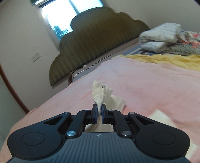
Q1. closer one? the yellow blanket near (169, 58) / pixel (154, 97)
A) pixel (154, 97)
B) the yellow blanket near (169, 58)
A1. A) pixel (154, 97)

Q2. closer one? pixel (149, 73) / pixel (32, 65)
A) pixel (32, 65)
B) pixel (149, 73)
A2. B) pixel (149, 73)

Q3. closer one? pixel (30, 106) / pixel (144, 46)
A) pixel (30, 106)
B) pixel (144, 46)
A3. B) pixel (144, 46)

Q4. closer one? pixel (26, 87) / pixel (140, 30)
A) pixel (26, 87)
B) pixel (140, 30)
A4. A) pixel (26, 87)

